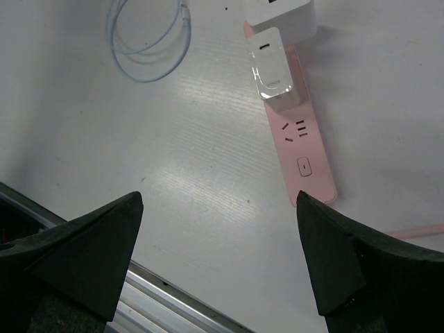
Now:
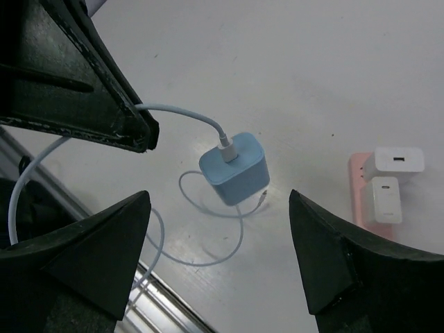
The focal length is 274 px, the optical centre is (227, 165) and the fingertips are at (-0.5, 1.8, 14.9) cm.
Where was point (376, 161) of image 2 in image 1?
[246, 14]
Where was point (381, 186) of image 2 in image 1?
[259, 48]
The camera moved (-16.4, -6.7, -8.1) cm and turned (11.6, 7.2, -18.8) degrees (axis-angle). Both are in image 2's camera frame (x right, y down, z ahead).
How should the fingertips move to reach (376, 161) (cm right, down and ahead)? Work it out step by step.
Same point in image 1: (246, 14)
Lens distortion: small
With the camera's turn undone = (246, 14) rotated by (-11.6, -7.2, 18.8) degrees = (247, 87)
Parallax in x = 247 - 376 = -129 px
Pixels from centre = 247 - 227 = 20 px
Depth = (focal length * move right - pixels from centre * move ahead) / parallax = (274 * (-16.4) - 20 * (-8.1)) / (-129) = (-4493.6 - (-162)) / (-129) = -4331.6 / (-129) = 33.6 cm
Right of the camera ≈ 18.4 cm
Down from the camera ≈ -0.4 cm
Offset = (right, down, depth) - fingertips = (18.4, -0.4, 33.6) - (-0.5, 1.8, 14.9) = (18.9, -2.2, 18.7) cm
Between the fingers? no
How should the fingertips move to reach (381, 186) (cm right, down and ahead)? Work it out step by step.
Same point in image 1: (259, 48)
Lens distortion: small
With the camera's turn undone = (259, 48) rotated by (-11.6, -7.2, 18.8) degrees = (249, 119)
Parallax in x = 249 - 381 = -132 px
Pixels from centre = 249 - 227 = 22 px
Depth = (focal length * move right - pixels from centre * move ahead) / parallax = (274 * (-16.4) - 22 * (-8.1)) / (-132) = (-4493.6 - (-178.2)) / (-132) = -4315.4 / (-132) = 32.7 cm
Right of the camera ≈ 18.5 cm
Down from the camera ≈ 2.6 cm
Offset = (right, down, depth) - fingertips = (18.5, 2.6, 32.7) - (-0.5, 1.8, 14.9) = (19.0, 0.8, 17.8) cm
Between the fingers? no
